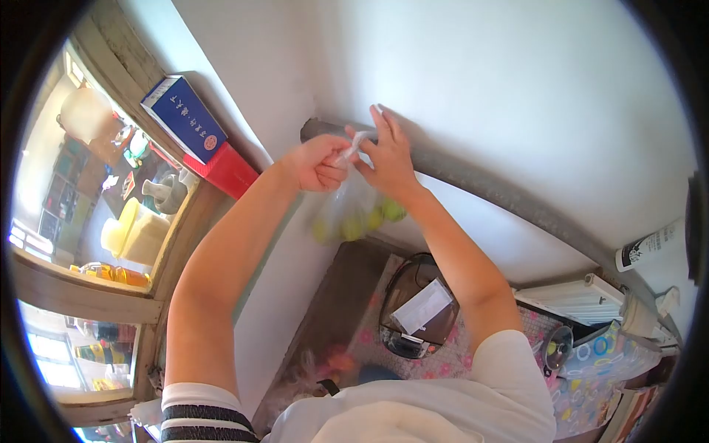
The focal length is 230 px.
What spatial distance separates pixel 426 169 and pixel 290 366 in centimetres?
141.1

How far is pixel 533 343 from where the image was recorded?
0.76 metres

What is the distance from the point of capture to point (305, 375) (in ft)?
3.91

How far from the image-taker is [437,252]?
34.9 centimetres

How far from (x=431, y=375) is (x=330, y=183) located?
0.91 meters

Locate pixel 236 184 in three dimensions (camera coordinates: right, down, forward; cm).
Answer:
(-23.3, -8.7, 39.0)

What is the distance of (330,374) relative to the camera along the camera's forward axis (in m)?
1.23

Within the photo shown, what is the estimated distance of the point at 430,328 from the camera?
666 millimetres

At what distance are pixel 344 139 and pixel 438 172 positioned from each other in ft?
0.57

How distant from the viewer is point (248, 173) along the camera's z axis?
15.91 inches

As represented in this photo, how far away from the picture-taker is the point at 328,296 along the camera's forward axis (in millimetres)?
1291

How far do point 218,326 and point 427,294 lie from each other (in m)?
0.63

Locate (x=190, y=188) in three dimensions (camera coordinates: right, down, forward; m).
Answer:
(-0.398, -0.098, 0.430)

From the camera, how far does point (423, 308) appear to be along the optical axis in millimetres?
678

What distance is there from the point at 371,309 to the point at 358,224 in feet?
1.57

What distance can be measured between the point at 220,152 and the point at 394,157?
29.7 centimetres

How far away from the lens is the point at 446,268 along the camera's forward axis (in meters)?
0.34

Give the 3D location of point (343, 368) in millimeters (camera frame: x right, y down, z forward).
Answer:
(-82, 884, 1245)
